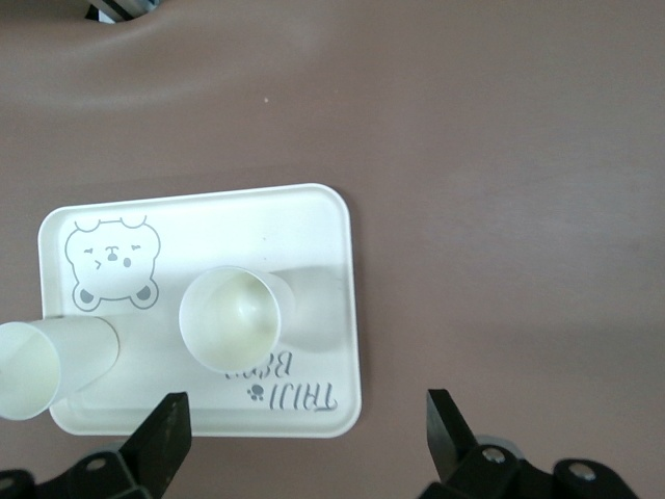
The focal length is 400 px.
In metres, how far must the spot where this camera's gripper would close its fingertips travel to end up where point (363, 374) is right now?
0.200

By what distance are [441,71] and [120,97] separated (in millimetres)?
305

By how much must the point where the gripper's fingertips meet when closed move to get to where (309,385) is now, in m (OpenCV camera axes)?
(-0.012, 0.060, 0.195)

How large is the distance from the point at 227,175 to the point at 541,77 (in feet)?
0.936

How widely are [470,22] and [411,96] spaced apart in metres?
0.078

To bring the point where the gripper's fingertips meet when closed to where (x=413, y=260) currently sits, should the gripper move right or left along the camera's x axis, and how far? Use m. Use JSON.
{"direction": "right", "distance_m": 0.078}

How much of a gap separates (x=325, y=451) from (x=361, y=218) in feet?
0.692

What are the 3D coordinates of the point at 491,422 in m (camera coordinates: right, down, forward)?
(0.132, 0.145, 0.337)

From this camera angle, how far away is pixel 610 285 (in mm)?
323

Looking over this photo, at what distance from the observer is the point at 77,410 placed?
0.395 m

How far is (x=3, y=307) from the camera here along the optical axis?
412 mm

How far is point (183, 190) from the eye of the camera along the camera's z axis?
38.0 centimetres

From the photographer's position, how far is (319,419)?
0.356m

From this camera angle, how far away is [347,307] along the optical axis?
0.353 meters

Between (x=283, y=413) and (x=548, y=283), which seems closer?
(x=548, y=283)

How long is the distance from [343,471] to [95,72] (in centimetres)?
44.9

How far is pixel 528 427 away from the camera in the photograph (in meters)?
0.333

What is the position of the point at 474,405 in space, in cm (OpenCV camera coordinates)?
(11.8, 13.1, 33.9)

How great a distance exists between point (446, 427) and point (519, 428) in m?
0.263

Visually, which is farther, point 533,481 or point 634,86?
point 634,86

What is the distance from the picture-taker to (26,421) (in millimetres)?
407

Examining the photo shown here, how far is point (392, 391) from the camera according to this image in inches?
13.79

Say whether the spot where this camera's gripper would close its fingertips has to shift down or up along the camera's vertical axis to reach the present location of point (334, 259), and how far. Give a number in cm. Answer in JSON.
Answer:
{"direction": "up", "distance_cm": 5.3}

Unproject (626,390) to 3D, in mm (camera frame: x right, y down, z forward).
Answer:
(235, 112, 321)
